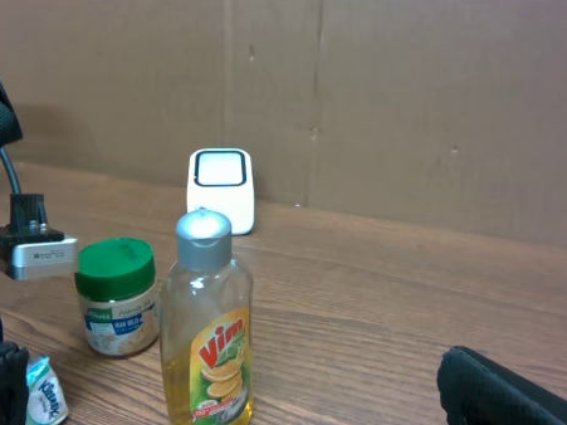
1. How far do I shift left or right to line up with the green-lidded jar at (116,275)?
Left 4.0 inches.
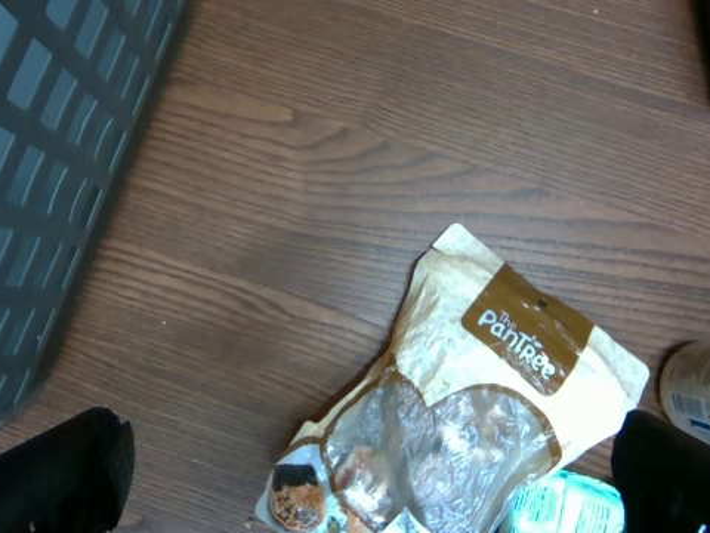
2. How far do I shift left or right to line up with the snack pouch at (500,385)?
Right 3.4 inches.
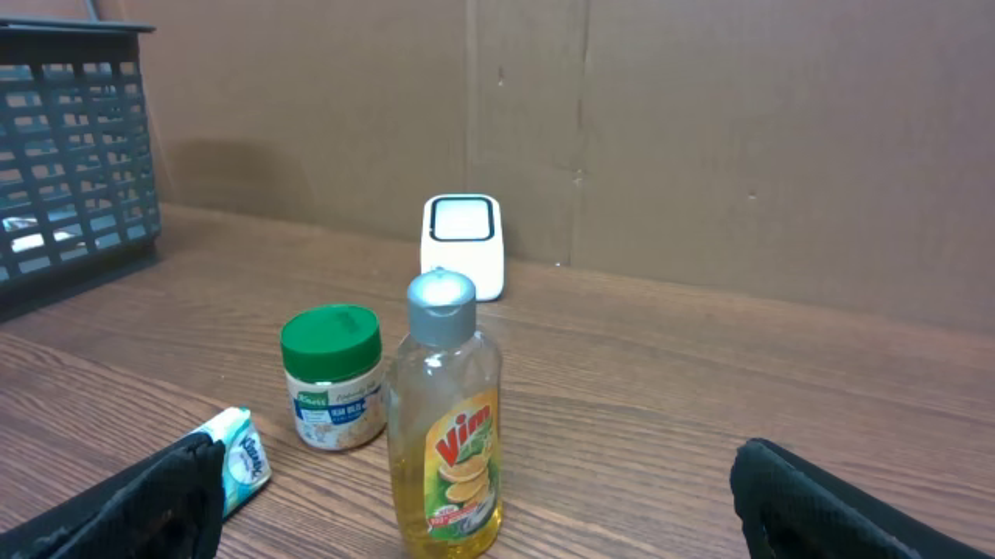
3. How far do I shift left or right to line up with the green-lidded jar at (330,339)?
Left 4.2 inches.
